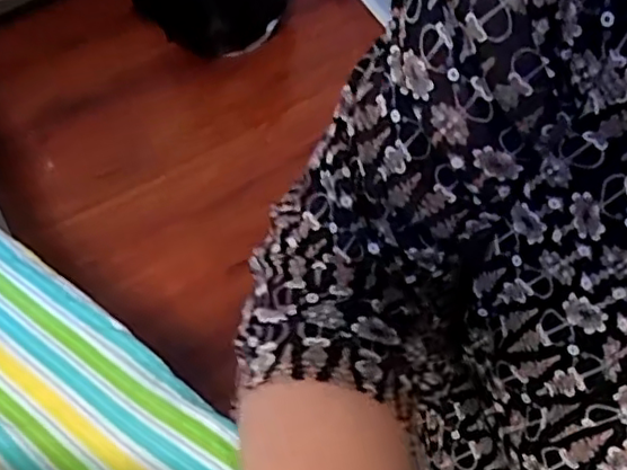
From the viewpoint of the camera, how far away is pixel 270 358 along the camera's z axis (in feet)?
0.924

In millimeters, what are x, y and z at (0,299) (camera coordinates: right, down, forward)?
(-285, 58, 642)

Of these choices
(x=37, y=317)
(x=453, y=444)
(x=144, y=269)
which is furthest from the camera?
(x=144, y=269)

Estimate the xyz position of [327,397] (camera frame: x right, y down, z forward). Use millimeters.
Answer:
(5, 59, 263)

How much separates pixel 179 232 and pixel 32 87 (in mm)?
379

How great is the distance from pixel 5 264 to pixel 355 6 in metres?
0.916

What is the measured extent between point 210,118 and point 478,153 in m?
0.998

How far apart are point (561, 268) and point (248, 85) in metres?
1.020

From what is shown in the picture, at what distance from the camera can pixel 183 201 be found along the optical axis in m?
1.197

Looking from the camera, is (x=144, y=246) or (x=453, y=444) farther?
(x=144, y=246)

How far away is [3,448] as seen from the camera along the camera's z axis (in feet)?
1.830

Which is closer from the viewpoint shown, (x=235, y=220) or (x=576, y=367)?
(x=576, y=367)

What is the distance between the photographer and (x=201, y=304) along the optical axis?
1060 mm

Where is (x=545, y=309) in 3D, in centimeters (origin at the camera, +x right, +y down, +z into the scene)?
(8.7, 2.8, 27.0)

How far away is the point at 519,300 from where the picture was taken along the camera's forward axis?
0.282m

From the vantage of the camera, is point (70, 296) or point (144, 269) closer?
point (70, 296)

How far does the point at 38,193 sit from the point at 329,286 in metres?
0.963

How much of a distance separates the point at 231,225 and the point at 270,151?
18.7cm

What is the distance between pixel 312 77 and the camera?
48.61 inches

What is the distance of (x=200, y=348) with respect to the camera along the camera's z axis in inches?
40.48

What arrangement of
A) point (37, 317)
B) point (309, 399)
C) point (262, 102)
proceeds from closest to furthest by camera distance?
point (309, 399), point (37, 317), point (262, 102)

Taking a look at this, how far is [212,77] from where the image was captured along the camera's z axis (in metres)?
1.245

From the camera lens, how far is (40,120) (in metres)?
1.238
